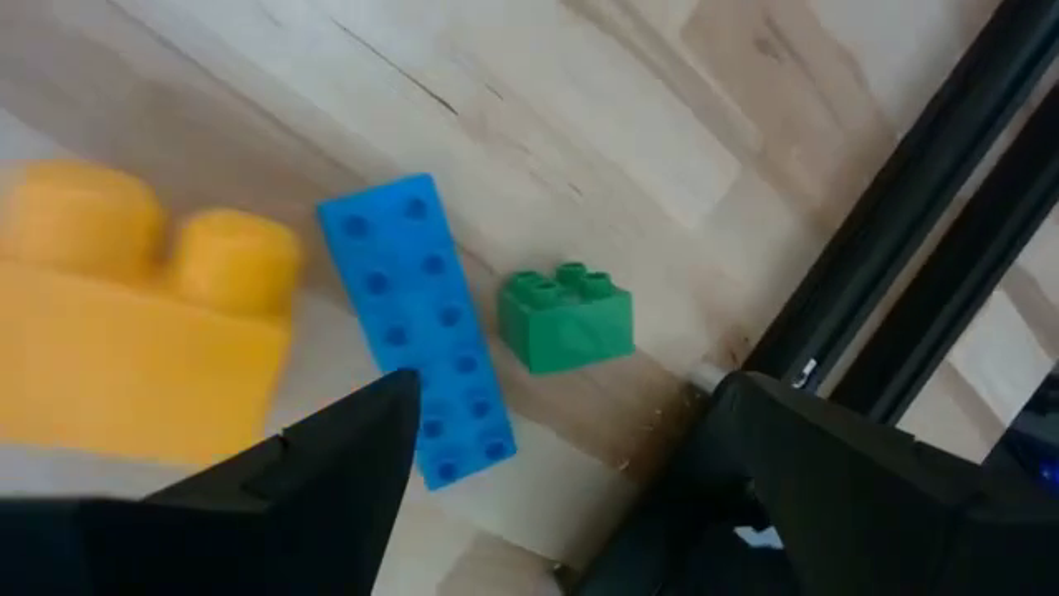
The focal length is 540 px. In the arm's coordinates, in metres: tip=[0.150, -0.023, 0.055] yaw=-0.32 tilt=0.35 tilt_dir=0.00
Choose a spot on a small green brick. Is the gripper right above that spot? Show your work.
Small green brick: pixel (565, 312)
Where the gripper would land: (509, 326)
Error right in the picture ~ 0.014 m
Error up in the picture ~ 0.006 m
Picture right, in the arm's axes = (cos(yaw), sin(yaw)) = (cos(-0.32), sin(-0.32)) = (0.949, -0.315)
Picture up, in the arm's axes = (-sin(yaw), cos(yaw)) = (0.315, 0.949)
Move = error right * picture right + error up * picture up = 0.014 * (0.949, -0.315) + 0.006 * (0.315, 0.949) = (0.015, 0.001) m
New position = tip + move = (0.150, -0.023) + (0.015, 0.001) = (0.165, -0.022) m
Length of the move = sqrt(0.015**2 + 0.001**2) = 0.015 m
Lined up (within 0.02 m)? 0.015 < 0.02, so yes
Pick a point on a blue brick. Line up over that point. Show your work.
Blue brick: pixel (384, 224)
Where the gripper would land: (509, 326)
Error right in the picture ~ -0.033 m
Error up in the picture ~ 0.030 m
Picture right, in the arm's axes = (cos(yaw), sin(yaw)) = (cos(-0.32), sin(-0.32)) = (0.949, -0.315)
Picture up, in the arm's axes = (-sin(yaw), cos(yaw)) = (0.315, 0.949)
Move = error right * picture right + error up * picture up = -0.033 * (0.949, -0.315) + 0.030 * (0.315, 0.949) = (-0.022, 0.039) m
New position = tip + move = (0.150, -0.023) + (-0.022, 0.039) = (0.128, 0.016) m
Length of the move = sqrt((-0.022)**2 + 0.039**2) = 0.045 m
Lined up before the move (within 0.02 m)? 0.045 >= 0.02, so no
